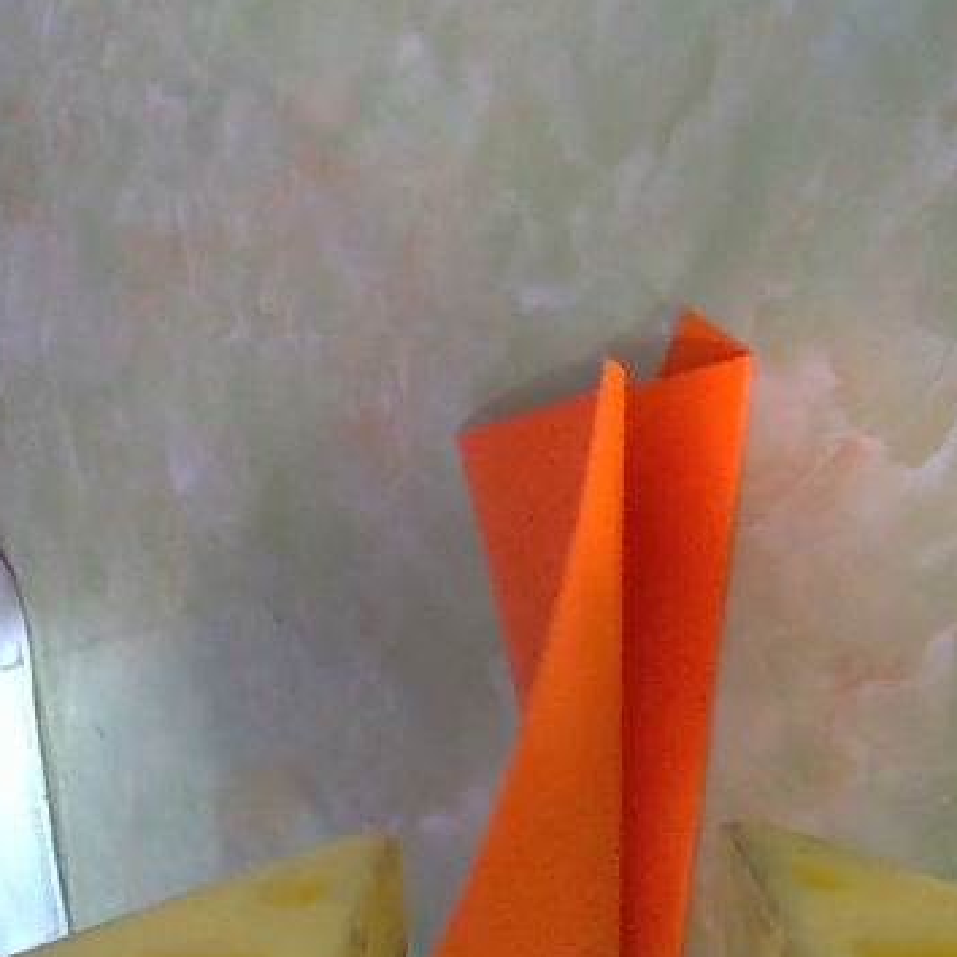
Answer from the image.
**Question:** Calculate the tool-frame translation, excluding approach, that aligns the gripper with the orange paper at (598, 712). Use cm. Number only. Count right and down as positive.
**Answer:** 0.7, 3.1

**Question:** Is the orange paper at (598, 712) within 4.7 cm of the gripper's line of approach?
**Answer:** yes

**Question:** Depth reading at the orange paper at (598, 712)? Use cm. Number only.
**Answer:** 16.4

